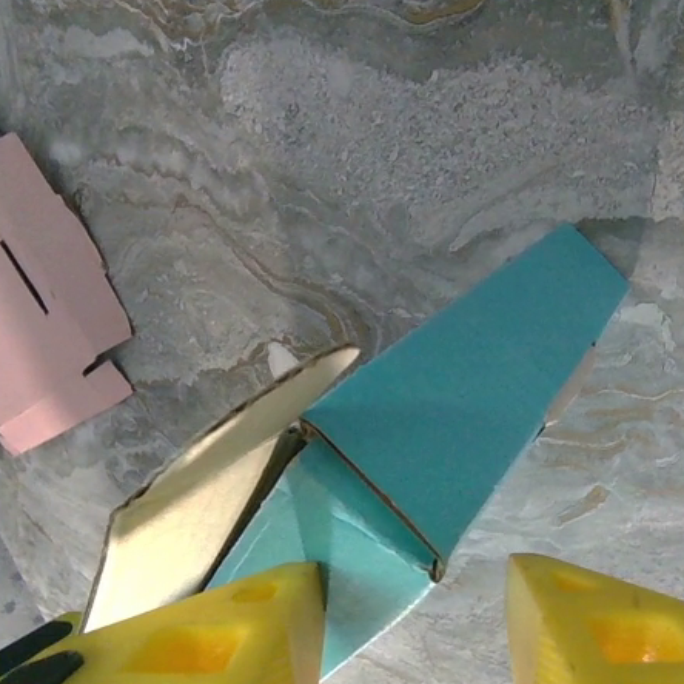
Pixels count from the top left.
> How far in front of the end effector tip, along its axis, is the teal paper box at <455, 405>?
0.023 m.
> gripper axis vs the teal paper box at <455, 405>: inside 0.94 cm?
No.
